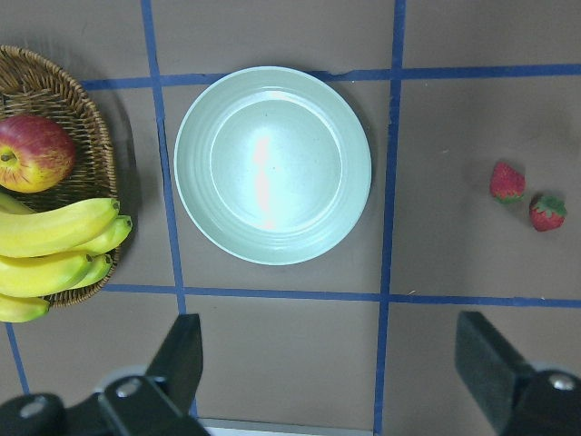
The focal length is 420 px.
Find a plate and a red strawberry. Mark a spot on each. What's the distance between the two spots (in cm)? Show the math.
Plate: at (273, 159), depth ~ 43.4 cm
Red strawberry: at (507, 182), depth ~ 39.6 cm
Difference across the image ~ 22.1 cm
Depth difference = 43.4 - 39.6 = 3.8 cm
Straight-line distance = sqrt(difference across the image**2 + depth difference**2) = sqrt(22.1**2 + 3.8**2) = 22.4 cm
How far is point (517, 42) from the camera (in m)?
0.38
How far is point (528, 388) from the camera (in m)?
0.10
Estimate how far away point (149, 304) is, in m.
0.52
